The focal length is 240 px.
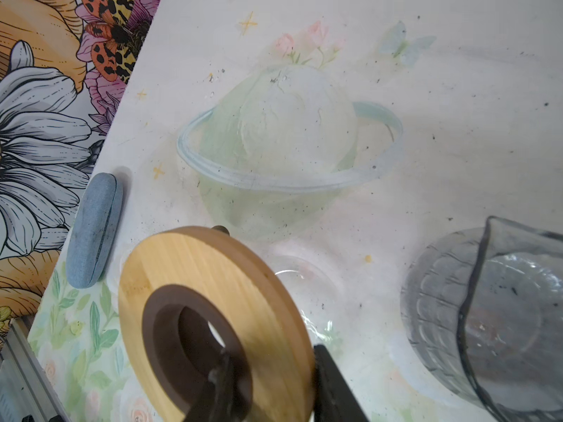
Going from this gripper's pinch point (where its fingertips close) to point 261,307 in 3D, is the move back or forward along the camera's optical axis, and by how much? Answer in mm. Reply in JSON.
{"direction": "back", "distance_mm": 17}

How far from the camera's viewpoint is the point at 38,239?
16.42 inches

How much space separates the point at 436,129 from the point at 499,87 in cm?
5.0

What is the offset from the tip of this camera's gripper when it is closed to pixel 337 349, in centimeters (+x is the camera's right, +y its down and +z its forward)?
(5.4, 6.1, 11.6)

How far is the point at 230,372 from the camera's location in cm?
7.5

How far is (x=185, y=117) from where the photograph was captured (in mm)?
331

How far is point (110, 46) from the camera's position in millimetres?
417

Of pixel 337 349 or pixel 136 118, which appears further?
pixel 136 118

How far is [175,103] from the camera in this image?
1.128 feet

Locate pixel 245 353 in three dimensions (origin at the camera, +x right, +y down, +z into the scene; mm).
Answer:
(-12, 46, 79)

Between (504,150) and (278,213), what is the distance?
191 millimetres

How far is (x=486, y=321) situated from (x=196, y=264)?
0.21 m

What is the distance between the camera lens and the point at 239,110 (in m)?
0.30

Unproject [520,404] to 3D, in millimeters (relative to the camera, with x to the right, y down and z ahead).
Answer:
(163, 123, 159)

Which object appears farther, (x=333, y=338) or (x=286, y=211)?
(x=286, y=211)

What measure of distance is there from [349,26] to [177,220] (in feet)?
0.94

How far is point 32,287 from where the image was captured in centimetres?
43.4

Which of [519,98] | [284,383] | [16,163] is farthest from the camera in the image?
[16,163]

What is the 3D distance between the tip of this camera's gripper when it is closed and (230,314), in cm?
2.8

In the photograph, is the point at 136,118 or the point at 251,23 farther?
the point at 136,118

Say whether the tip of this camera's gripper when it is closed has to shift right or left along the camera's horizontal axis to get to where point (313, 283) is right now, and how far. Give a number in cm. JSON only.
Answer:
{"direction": "right", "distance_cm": 3.4}

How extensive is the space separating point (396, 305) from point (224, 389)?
0.570 feet

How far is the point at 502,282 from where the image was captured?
17.5 cm

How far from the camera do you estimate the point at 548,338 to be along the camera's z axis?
16.0cm

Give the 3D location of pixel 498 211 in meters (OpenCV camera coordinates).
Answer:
(0.163, 0.001, 0.183)

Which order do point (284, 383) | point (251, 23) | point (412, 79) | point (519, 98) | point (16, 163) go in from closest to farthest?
point (284, 383), point (519, 98), point (412, 79), point (251, 23), point (16, 163)

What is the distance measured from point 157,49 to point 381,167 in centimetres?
38.6
